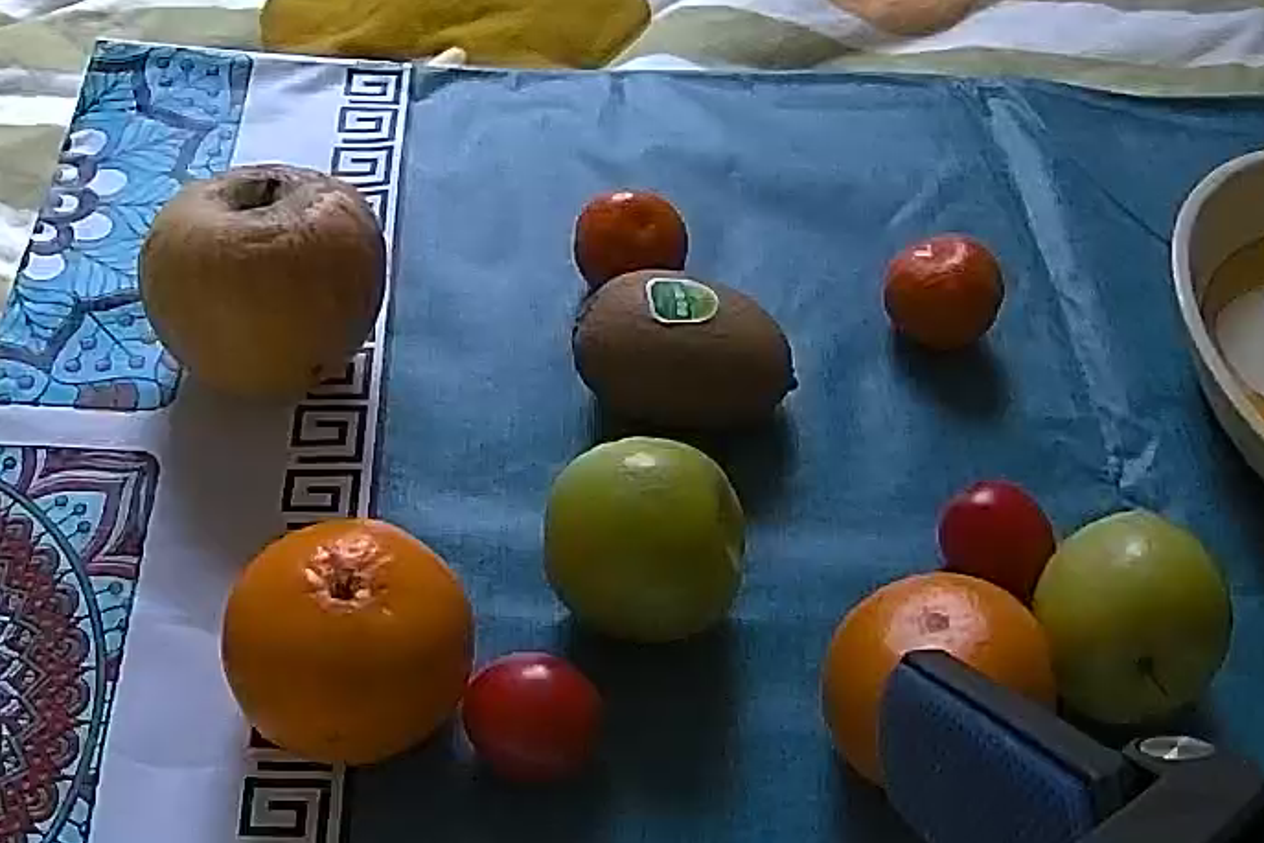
(1) Which one's further back, the large orange @ <346, 639> or the brown apple @ <264, 256>?
Solution: the brown apple
(2) distance from camera to the kiwi @ <672, 348>?
Solution: 15.3 in
(3) Could you tell me whether the large orange @ <346, 639> would fit into a gap 1 in wide? Yes or no?
Solution: no
(4) In the real world, how wide is the brown apple @ <264, 256>?
Solution: 2.8 in
(5) How wide is the red cherry tomato @ <530, 705> from the gripper's point of view?
Solution: 1.3 in
